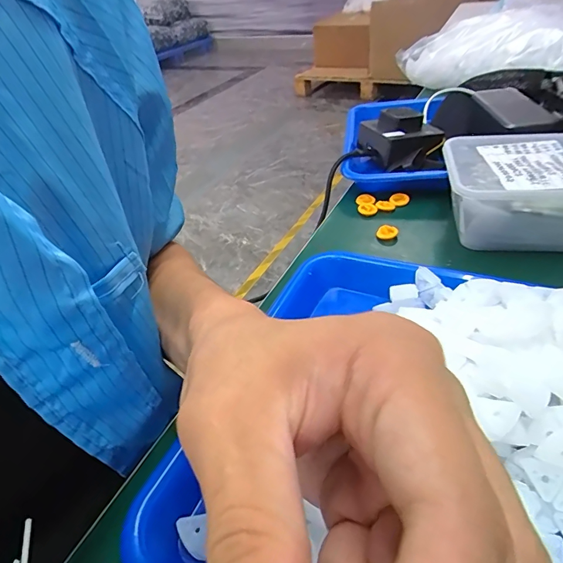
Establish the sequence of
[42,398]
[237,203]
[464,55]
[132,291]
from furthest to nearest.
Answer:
[237,203] > [464,55] > [132,291] > [42,398]

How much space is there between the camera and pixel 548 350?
20.5cm

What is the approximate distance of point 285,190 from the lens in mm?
1997

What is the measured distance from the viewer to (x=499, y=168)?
35.3 cm

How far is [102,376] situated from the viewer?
0.619ft

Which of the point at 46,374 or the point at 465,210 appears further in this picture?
the point at 465,210

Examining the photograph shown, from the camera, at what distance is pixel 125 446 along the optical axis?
232 millimetres

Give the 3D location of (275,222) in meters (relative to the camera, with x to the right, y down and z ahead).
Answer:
(-0.023, -0.247, 1.731)

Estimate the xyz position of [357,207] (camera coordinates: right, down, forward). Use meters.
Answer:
(0.081, -0.079, 0.439)

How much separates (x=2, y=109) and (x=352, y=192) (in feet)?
1.183

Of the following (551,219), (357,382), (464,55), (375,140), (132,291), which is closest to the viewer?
(357,382)

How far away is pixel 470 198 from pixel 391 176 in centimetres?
11.9

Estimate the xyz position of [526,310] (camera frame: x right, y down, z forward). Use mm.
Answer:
(130, 15, 219)

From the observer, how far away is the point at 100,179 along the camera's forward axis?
0.183m

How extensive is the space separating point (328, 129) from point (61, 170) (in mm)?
2449

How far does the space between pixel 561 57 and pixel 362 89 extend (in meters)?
2.208

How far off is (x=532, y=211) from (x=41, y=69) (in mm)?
334

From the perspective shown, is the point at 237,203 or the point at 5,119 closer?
the point at 5,119

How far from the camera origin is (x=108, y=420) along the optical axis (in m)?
0.213

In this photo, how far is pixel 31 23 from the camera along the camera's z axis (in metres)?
0.153

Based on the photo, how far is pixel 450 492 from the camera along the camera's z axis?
0.237 feet

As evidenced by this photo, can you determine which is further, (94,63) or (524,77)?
(524,77)

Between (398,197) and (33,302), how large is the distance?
379 millimetres
